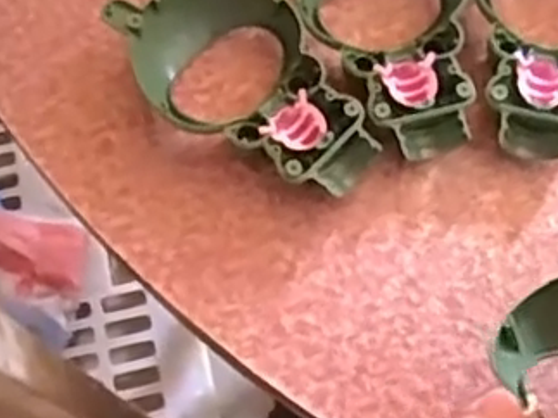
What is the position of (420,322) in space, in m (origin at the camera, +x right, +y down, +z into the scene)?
(0.047, 0.037, 0.323)

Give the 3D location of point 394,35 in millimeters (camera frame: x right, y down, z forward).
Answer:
(43, -65, 360)

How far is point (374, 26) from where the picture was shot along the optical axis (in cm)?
36.2

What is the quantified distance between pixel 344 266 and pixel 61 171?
10.5 cm

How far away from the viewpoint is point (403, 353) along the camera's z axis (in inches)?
12.58

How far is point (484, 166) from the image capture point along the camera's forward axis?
13.47 inches

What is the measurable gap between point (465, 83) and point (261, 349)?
11.3 cm

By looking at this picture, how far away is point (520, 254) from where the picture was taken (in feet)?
1.08

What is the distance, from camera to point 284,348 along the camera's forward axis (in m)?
0.32

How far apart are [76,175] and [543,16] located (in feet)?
0.60

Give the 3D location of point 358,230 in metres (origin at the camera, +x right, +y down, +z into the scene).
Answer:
(0.027, 0.007, 0.334)

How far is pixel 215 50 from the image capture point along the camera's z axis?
35.9 cm

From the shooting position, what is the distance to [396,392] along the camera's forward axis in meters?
0.32

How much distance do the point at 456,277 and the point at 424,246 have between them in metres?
0.01

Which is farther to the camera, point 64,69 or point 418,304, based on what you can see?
point 64,69

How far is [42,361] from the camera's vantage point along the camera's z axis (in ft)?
1.22

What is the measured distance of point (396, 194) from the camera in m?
0.34

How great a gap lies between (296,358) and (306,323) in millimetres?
12

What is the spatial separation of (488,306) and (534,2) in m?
0.12
